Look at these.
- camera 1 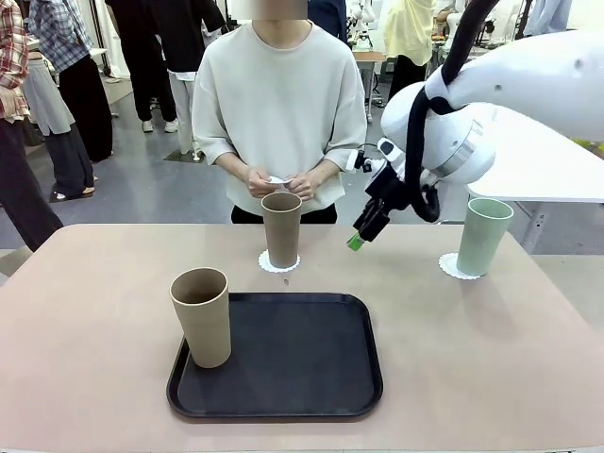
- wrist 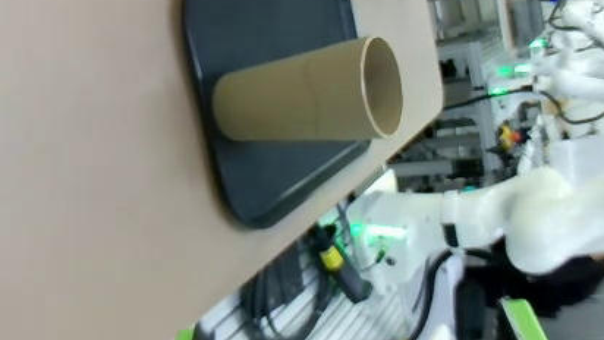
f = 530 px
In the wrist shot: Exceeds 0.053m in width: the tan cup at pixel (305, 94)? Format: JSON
{"estimate": true}
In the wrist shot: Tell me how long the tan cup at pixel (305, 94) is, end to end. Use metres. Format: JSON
{"estimate_m": 0.172}
